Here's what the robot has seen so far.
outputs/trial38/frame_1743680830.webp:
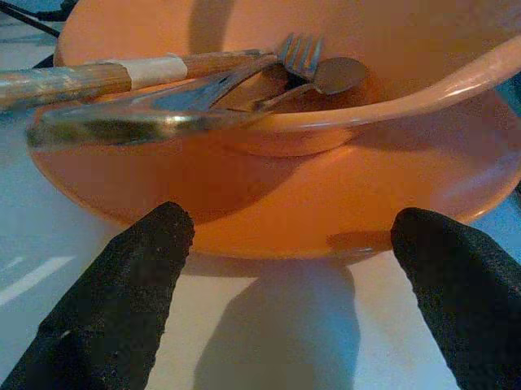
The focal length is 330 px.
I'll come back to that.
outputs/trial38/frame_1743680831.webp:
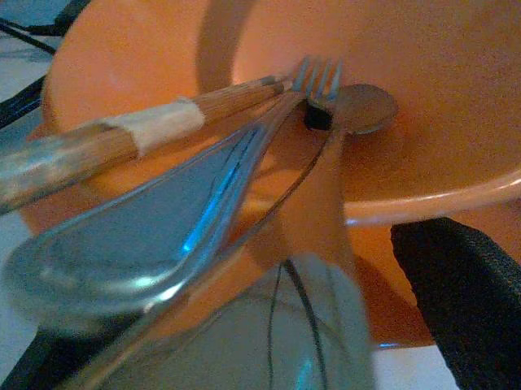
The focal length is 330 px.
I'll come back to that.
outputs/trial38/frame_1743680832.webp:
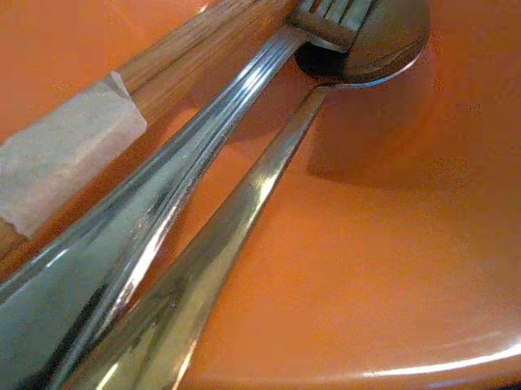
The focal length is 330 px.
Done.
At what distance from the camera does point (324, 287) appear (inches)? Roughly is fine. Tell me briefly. 3 in or so.
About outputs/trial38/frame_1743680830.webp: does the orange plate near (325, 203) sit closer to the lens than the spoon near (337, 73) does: yes
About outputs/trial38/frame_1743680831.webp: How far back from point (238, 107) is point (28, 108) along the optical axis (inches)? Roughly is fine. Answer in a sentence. Point (28, 108) is farther by 3 in.
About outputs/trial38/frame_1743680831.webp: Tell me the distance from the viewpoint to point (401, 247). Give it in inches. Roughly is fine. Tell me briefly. Looks like 4 in.
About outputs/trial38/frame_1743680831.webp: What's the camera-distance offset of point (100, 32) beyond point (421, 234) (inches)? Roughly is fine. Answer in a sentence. It's 2 in farther away.
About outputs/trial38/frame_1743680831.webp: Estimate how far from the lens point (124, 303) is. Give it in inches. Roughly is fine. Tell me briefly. Estimated at 2 in.
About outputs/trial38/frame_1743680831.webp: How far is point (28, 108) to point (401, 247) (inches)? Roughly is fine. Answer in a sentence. It's about 9 in.
